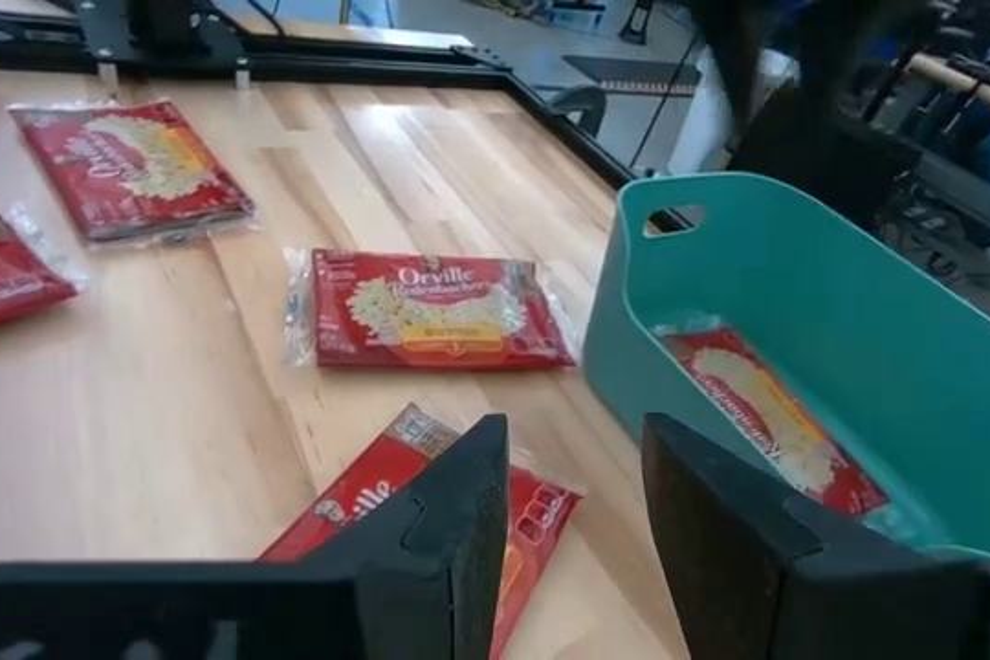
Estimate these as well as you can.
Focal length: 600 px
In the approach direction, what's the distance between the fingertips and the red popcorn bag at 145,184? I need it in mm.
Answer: Approximately 307 millimetres.
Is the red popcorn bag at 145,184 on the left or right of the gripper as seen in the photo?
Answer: Hmm, left.
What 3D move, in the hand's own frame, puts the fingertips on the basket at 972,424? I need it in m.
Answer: In the gripper frame, the offset from the fingertips to the basket at 972,424 is 0.248 metres to the right, 0.114 metres down and 0.206 metres forward.
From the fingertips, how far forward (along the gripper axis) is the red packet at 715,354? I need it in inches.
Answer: The red packet at 715,354 is 11.6 inches ahead.
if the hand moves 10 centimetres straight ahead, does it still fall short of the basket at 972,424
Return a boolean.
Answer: true
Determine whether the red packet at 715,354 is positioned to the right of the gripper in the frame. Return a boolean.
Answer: true
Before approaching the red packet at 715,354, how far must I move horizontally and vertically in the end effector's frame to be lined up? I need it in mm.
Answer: Move 124 millimetres to the right and 107 millimetres down.
